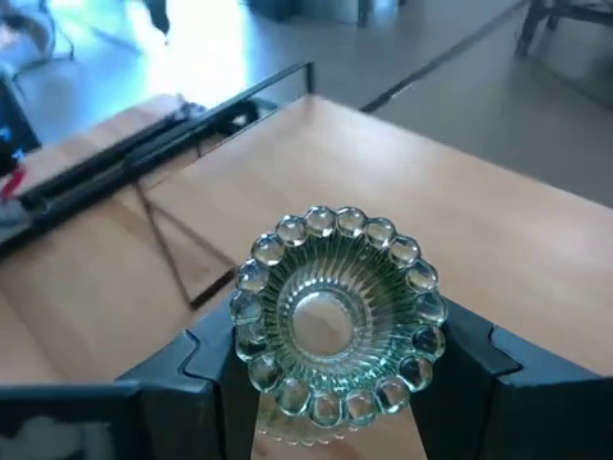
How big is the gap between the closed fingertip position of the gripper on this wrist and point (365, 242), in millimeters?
31

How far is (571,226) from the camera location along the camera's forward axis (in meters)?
0.27

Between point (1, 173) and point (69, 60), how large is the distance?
3216mm

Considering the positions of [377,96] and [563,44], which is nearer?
[377,96]

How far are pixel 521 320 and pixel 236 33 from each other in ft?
10.94

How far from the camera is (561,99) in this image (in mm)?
2277

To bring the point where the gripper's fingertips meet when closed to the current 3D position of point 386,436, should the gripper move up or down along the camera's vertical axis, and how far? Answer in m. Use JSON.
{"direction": "down", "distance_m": 0.143}

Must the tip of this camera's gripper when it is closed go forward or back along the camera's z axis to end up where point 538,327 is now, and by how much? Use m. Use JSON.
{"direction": "forward", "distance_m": 0.115}

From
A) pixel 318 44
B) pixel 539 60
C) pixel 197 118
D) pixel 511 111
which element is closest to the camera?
pixel 197 118

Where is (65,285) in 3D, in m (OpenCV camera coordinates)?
(-0.259, 0.060, 0.437)

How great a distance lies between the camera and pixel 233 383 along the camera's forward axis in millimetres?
66

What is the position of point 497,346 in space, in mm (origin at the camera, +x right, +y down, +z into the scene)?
(32, 19, 70)

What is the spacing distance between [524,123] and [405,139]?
6.928 feet

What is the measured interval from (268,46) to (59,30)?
61.11 inches

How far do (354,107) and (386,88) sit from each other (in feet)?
0.93

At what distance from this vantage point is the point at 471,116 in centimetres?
219.6

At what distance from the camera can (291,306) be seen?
0.276 feet

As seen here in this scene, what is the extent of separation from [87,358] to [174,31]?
3.42 m

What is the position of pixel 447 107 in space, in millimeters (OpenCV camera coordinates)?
(766, -664, 2269)

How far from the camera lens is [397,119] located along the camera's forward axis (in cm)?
221.0

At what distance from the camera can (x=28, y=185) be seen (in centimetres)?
53.3

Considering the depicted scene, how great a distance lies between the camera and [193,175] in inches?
12.83

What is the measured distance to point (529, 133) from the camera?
206.8cm

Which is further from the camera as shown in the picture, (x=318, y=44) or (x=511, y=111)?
(x=318, y=44)

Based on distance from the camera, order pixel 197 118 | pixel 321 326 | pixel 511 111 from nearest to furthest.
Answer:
pixel 321 326
pixel 197 118
pixel 511 111

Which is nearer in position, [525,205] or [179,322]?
[525,205]

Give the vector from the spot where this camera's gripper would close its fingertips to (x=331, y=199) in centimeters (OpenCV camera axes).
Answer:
(1.0, -3.9, 19.1)
